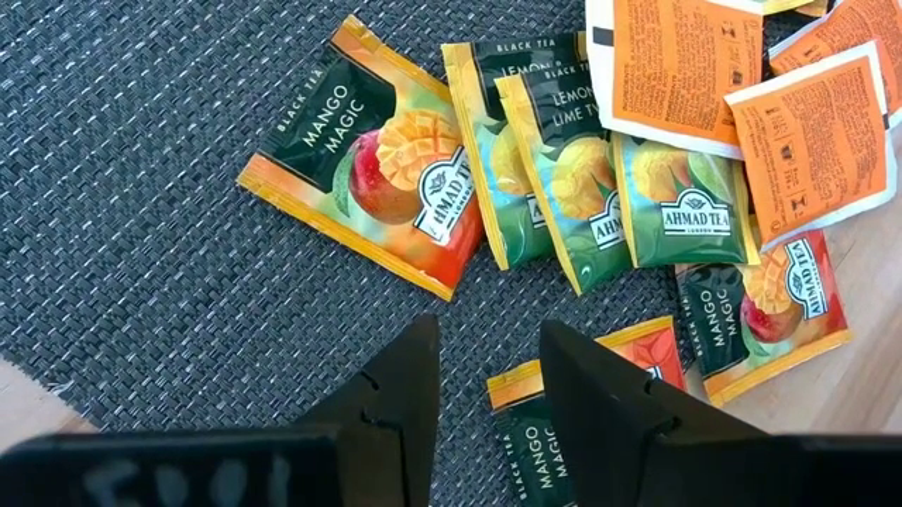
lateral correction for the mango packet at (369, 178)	Left.
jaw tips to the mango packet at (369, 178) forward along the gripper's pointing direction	5 cm.
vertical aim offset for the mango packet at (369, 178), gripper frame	3 cm up.
